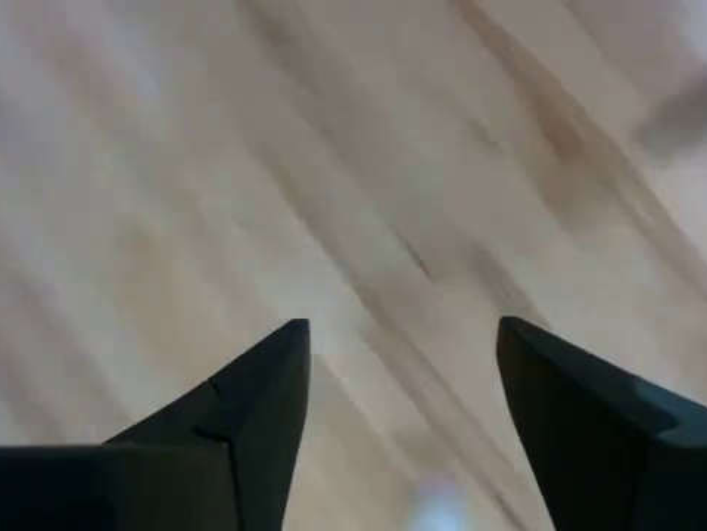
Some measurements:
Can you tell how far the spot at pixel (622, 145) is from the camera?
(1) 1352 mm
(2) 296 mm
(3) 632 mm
2
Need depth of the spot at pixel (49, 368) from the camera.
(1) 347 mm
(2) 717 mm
1
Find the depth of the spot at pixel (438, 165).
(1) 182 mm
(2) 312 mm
2
